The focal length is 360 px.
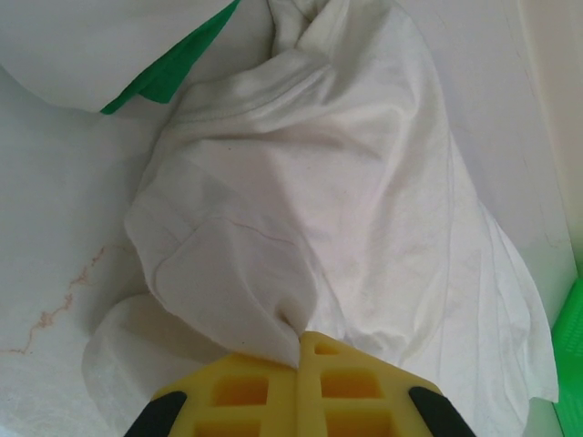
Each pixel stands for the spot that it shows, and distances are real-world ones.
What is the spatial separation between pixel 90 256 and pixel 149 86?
87 mm

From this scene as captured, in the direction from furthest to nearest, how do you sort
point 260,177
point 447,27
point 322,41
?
point 447,27 → point 322,41 → point 260,177

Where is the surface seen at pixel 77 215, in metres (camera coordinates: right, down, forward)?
(-0.101, -0.001, 0.167)

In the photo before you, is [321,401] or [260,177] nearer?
[321,401]

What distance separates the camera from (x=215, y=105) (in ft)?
0.624

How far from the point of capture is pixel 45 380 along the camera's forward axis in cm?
16.6

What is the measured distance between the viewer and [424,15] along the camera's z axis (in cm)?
29.9

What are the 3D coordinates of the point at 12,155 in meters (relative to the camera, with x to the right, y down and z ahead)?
(-0.119, -0.027, 0.151)

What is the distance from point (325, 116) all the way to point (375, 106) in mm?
38

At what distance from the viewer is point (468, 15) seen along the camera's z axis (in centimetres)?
33.8

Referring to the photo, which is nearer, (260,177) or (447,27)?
(260,177)

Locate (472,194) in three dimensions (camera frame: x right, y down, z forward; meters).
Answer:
(0.179, -0.023, 0.353)

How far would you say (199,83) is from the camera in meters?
0.191

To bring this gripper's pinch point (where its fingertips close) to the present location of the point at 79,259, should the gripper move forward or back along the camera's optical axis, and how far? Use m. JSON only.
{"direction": "forward", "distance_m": 0.076}

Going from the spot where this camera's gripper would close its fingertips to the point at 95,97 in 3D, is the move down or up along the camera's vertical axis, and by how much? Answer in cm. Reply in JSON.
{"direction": "up", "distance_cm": 7.2}

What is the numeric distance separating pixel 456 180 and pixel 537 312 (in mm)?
290

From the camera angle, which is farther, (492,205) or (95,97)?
(492,205)

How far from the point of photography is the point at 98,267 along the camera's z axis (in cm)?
17.5

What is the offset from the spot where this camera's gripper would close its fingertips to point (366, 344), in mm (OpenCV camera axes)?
(56, 63, 182)

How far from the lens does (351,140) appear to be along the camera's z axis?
0.236 m

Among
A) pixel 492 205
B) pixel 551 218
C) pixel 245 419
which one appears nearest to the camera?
pixel 245 419

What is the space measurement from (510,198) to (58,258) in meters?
0.458

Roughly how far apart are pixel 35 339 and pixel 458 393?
0.397 meters

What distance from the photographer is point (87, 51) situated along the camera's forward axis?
0.104 m

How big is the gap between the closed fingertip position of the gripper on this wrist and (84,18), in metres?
0.109

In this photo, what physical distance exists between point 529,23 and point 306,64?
0.360 meters

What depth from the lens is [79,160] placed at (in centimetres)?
16.5
